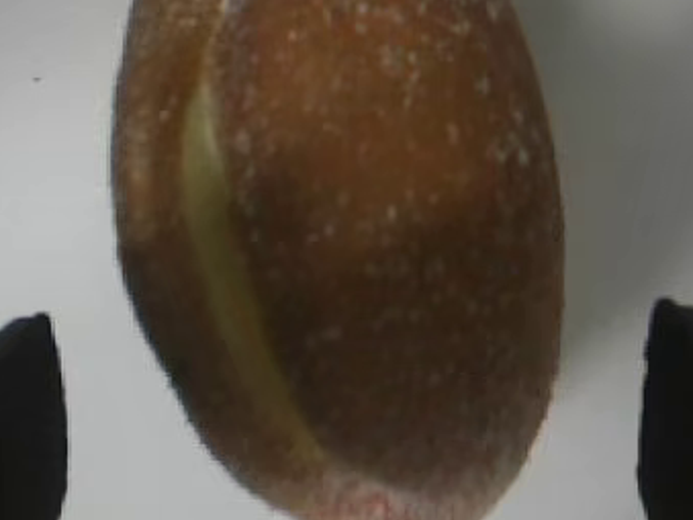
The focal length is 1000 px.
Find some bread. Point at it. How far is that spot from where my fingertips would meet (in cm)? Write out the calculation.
Where the fingertips would meet: pixel (351, 382), depth: about 12.1 cm
Bread: pixel (340, 224), depth: about 12.6 cm
Ahead = object depth - fingertip depth = 12.6 - 12.1 = 0.5 cm
Right of the fingertips: about -0.1 cm
Down from the fingertips: about -1.9 cm
Straight-line distance = sqrt(ahead^2 + right^2 + down^2) = sqrt(0.5^2 + (-0.1)^2 + (-1.9)^2) = 2.0 cm
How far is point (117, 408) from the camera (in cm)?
20.0
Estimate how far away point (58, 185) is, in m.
0.196
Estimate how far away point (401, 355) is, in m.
0.130
